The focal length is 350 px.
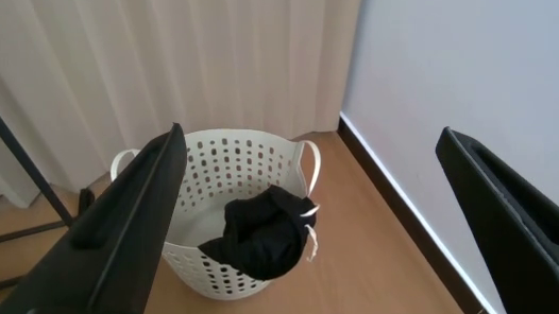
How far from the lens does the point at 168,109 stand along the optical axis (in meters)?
1.10

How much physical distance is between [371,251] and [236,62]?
0.71m

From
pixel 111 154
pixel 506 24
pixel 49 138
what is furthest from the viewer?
pixel 111 154

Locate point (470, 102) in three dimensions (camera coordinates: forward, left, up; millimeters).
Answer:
(776, -433, 124)

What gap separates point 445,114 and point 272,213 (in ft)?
1.62

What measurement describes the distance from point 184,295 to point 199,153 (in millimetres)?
395

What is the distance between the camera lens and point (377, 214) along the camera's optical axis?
115.8 cm

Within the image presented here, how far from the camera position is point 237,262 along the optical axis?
68.4 centimetres

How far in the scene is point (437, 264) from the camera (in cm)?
100.3

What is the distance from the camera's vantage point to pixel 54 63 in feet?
3.09

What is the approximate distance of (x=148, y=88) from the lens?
1.05 meters

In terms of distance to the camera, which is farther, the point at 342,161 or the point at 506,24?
the point at 342,161

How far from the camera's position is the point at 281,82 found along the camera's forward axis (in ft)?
3.89

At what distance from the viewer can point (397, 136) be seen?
42.00 inches

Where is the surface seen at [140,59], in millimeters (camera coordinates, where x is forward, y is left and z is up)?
(981, 387, 272)

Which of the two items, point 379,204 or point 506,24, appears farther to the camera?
point 379,204

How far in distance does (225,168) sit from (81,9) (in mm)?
538

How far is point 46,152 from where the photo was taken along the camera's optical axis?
104.4cm

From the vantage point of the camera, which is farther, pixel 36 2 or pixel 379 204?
pixel 379 204

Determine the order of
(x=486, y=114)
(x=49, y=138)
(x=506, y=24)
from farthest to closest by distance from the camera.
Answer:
(x=49, y=138), (x=486, y=114), (x=506, y=24)

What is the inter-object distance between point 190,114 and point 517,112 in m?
0.88

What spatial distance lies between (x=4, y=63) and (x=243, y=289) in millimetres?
799

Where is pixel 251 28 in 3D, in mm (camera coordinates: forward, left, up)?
(1006, 80, 372)
